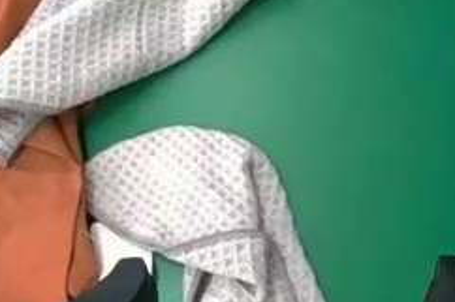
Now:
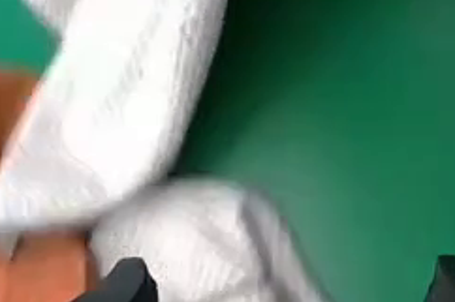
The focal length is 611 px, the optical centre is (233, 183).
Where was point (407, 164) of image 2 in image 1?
[404, 150]
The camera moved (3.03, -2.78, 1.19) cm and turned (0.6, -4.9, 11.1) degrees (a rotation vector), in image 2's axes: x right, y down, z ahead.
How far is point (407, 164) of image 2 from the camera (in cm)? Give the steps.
In image 1: (404, 150)
Lens distortion: small
Corrected for the turn = (404, 150) rotated by (-0.6, 4.9, -11.1) degrees = (452, 117)
Parallax in y = 117 - 164 = -47 px
Pixels from centre = 117 - 183 = -66 px
Depth = (focal length * move down - pixels from centre * move ahead) / parallax = (611 * (-2.78) - (-66) * 1.19) / (-47) = (-1698.58 - (-78.54)) / (-47) = -1620.04 / (-47) = 34.5 cm
